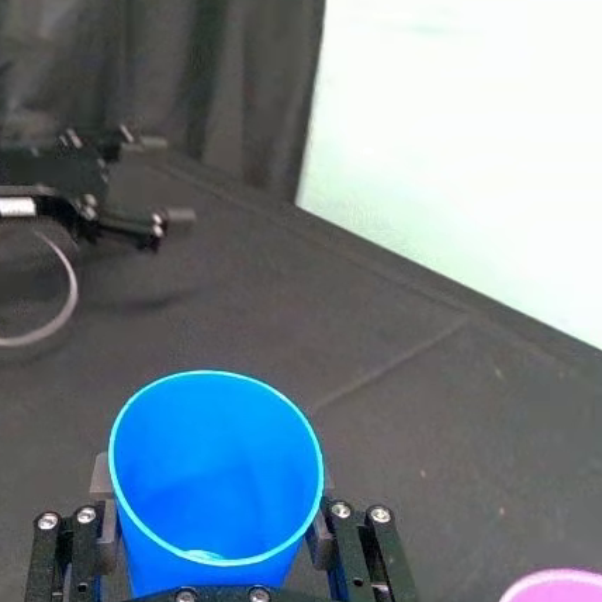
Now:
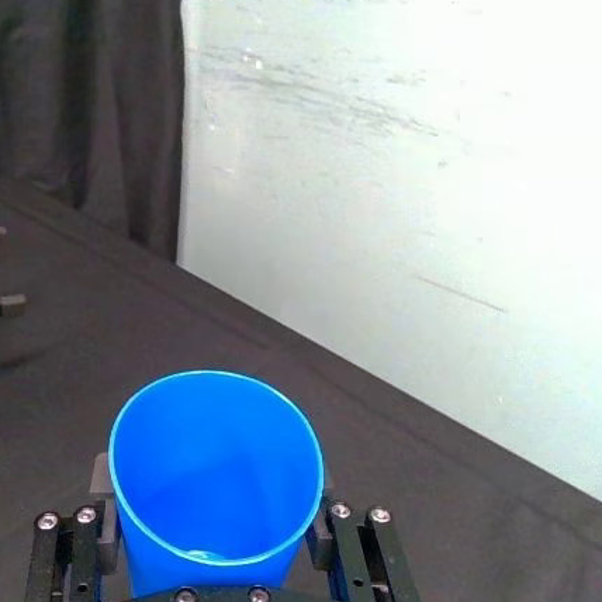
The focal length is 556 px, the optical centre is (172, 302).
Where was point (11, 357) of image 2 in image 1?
[154, 297]
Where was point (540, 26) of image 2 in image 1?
out of view
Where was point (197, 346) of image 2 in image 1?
[370, 302]
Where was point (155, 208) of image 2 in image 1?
[274, 176]
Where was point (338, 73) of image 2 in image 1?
[522, 13]
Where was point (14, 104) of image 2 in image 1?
[139, 49]
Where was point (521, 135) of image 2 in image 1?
out of view
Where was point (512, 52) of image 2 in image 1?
out of view
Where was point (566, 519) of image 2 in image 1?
out of view
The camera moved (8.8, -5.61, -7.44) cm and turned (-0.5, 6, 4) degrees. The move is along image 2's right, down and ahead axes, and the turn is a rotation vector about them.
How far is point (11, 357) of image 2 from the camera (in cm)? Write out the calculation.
In image 1: (154, 297)
Lens distortion: small
Corrected for the turn = (154, 297) rotated by (0.5, -6, -4) degrees = (95, 295)
Disparity in x = 95 - 11 = 84 px
Pixels from centre = 95 - 172 = -77 px
Depth = (focal length * move right - pixels from centre * move ahead) / disparity = (556 * 8.8 - (-77) * (-7.44)) / 84 = (4892.8 - 572.88) / 84 = 4319.92 / 84 = 51.4 cm
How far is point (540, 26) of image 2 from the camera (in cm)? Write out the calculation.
In image 1: out of view, so can't triangulate
Depth ~ 55.9 cm
